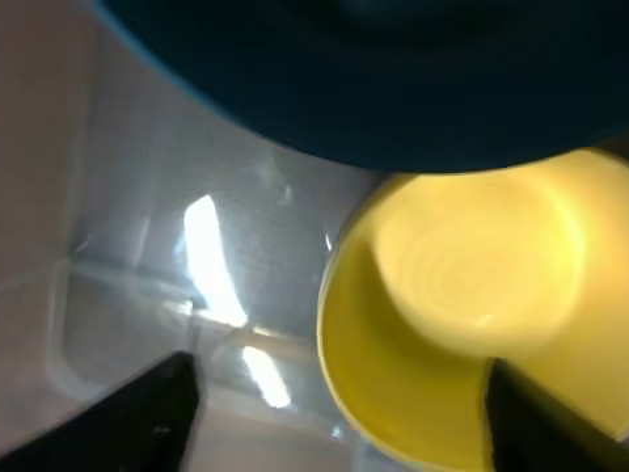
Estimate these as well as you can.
- Is pixel column 313, row 234 less than 4 inches from the camera?
- nope
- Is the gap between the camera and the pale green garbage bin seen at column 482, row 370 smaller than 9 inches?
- not visible
- Length of the straight line joining pixel column 144, row 370 and the blue bowl seen at column 446, row 79, in inches? No need to be exact.
- approximately 8 inches
- Distance of pixel column 72, row 148 from the lens, in inches? No need to be exact.
- approximately 8 inches
